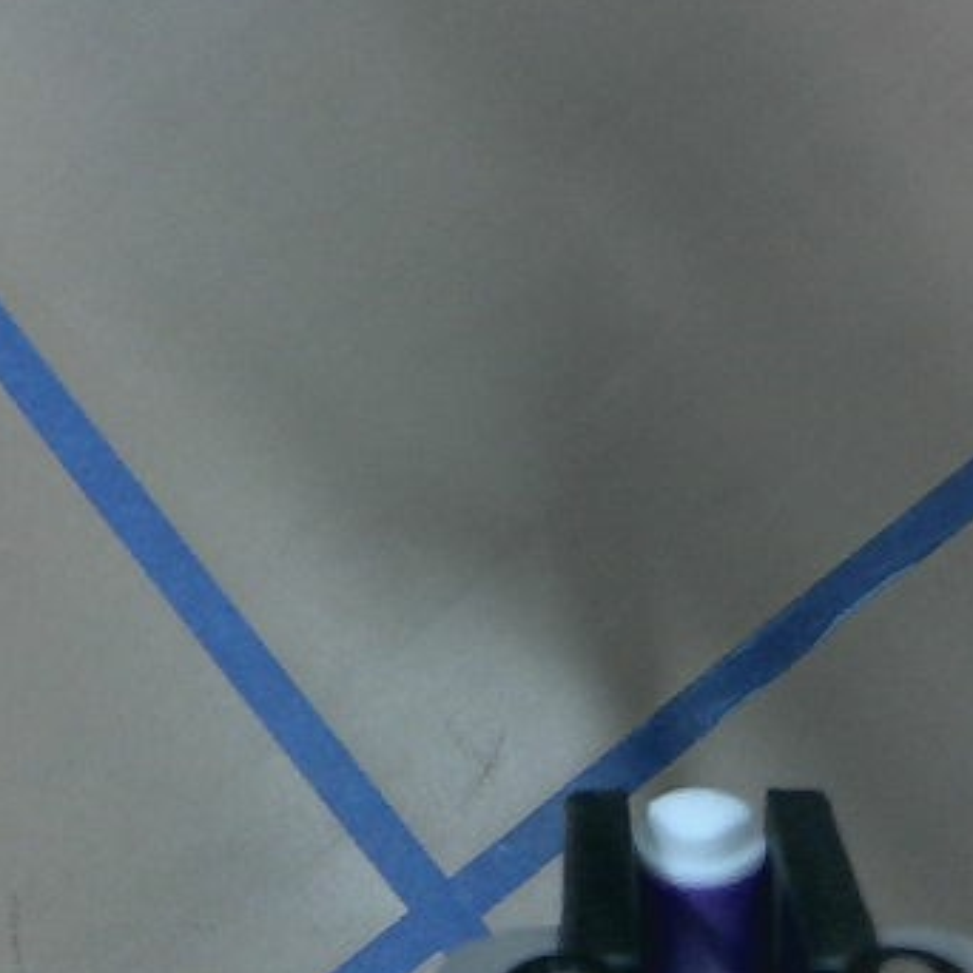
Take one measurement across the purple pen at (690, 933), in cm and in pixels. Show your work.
Real size ~ 1.1 cm
Opposite edges: (646, 934), (762, 932)
Apparent size = sqrt((762 - 646)**2 + (934 - 932)**2) = 116 px
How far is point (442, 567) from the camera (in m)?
0.273
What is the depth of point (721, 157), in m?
0.280
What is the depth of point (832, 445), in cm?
27.7
